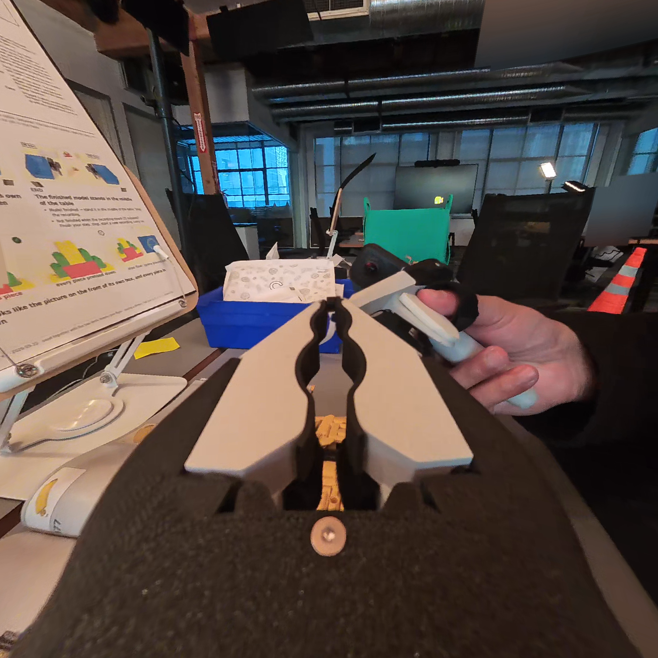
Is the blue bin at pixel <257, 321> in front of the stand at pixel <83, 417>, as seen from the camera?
No
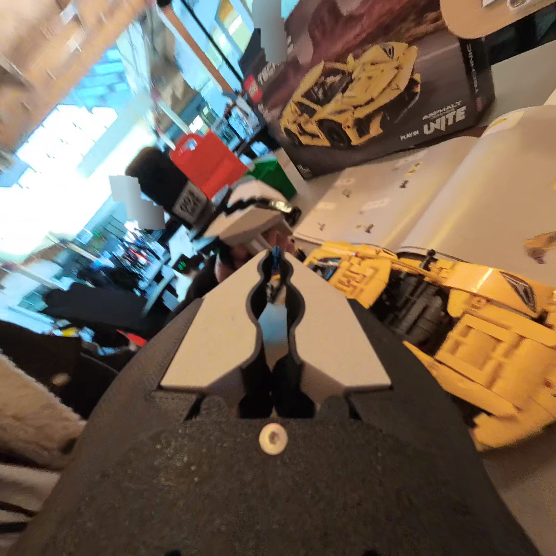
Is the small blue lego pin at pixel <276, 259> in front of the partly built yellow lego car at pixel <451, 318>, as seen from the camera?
Yes
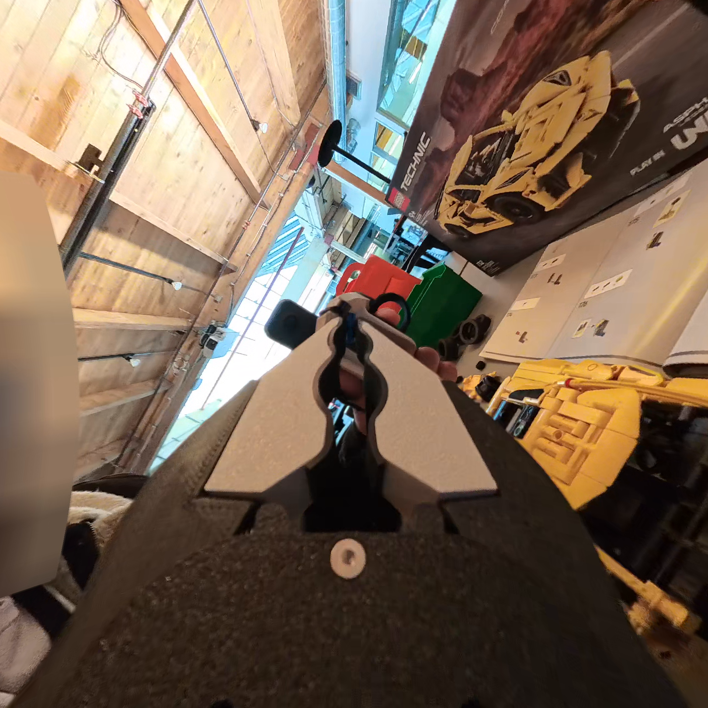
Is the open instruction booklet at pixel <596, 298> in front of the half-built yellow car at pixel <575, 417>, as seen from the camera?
No
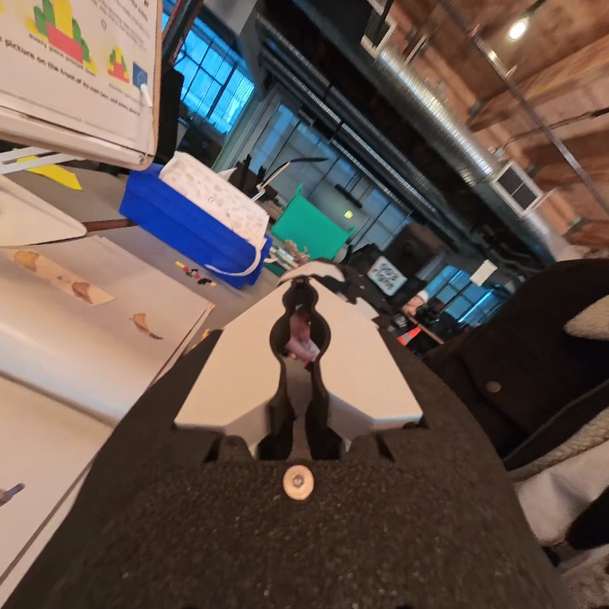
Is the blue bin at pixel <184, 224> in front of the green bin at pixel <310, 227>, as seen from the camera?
Yes
